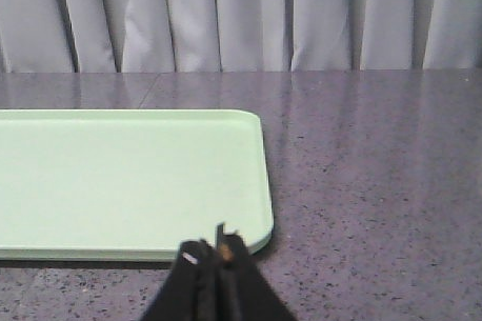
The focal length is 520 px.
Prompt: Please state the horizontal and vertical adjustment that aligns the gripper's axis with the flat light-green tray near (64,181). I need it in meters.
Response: Left 0.113 meters, then down 0.105 meters

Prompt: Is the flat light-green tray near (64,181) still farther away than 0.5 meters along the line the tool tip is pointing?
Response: No

